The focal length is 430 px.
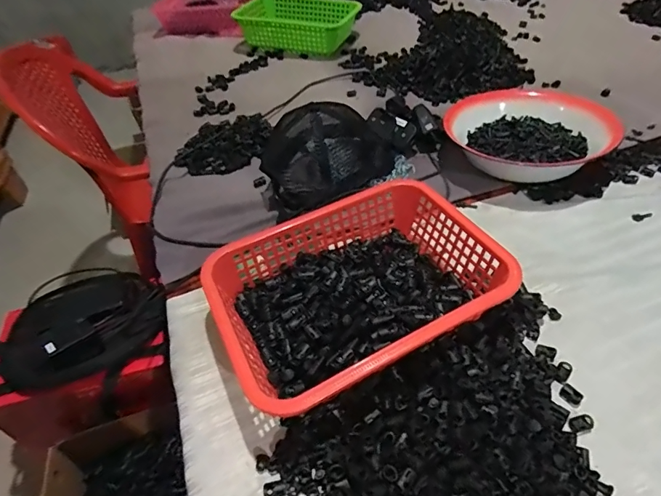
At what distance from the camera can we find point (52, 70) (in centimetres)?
88.8

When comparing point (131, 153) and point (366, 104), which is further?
point (131, 153)

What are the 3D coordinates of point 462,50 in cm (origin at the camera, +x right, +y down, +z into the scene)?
(28.0, -41.9, 91.2)

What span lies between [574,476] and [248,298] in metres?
0.36

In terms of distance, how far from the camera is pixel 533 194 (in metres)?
0.65

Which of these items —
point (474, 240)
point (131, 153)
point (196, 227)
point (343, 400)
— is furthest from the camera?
point (131, 153)

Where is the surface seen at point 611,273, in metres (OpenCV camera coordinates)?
(0.356, 0.033, 0.543)

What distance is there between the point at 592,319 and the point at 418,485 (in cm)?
28.7

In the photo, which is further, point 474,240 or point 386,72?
point 386,72

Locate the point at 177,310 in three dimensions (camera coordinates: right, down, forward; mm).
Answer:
(-188, 76, 526)

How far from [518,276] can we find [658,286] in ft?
0.76

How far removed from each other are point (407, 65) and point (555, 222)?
0.53 meters

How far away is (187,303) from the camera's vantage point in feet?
1.74

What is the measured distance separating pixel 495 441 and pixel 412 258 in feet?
0.78

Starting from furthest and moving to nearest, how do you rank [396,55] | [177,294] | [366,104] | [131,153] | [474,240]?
[131,153]
[396,55]
[366,104]
[177,294]
[474,240]

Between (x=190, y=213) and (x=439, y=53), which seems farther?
(x=439, y=53)

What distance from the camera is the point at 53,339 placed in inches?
27.23

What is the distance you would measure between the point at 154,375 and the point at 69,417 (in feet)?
0.54

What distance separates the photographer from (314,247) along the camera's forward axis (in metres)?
0.55

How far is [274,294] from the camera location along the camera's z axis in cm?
50.0

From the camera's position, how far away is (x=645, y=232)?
23.29 inches

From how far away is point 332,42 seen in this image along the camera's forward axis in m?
1.04

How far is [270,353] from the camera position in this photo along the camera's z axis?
1.496 feet
